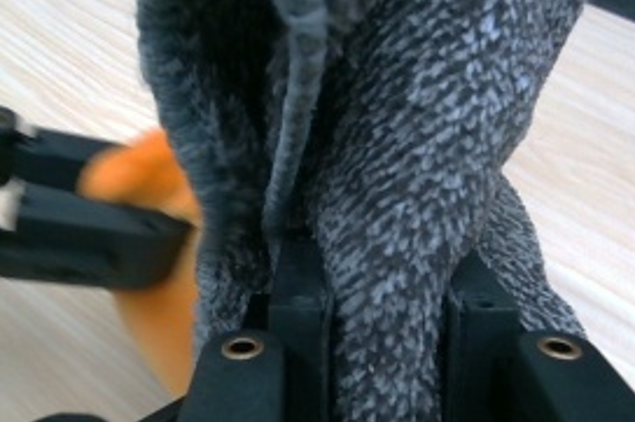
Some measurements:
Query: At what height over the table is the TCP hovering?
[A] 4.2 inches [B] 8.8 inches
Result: [A] 4.2 inches
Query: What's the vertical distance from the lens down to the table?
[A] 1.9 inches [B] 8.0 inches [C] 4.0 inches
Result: [B] 8.0 inches
